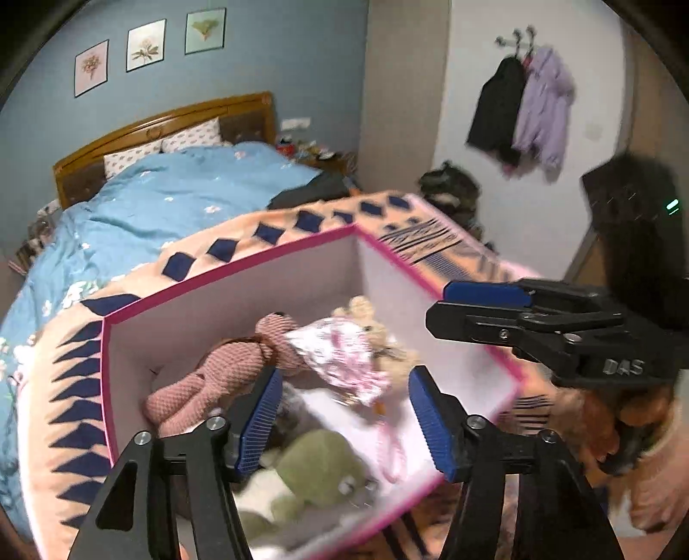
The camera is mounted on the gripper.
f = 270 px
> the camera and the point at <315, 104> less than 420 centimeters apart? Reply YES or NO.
YES
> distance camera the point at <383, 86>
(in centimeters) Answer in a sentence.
Along the camera's viewing axis, the point at <383, 86> is 160.8 centimeters out.
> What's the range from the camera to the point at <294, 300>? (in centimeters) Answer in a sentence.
In this image, the depth of the point at <294, 300> is roughly 31.0 centimeters.
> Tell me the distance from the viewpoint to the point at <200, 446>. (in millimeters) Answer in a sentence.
The point at <200, 446> has a depth from the camera of 62 millimeters.
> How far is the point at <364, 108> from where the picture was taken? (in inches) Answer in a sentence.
The distance between the lens and the point at <364, 108> is 74.5 inches.
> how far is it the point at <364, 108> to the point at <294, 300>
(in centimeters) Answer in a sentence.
Taking depth into account, the point at <364, 108> and the point at <294, 300> are 236.0 centimeters apart.
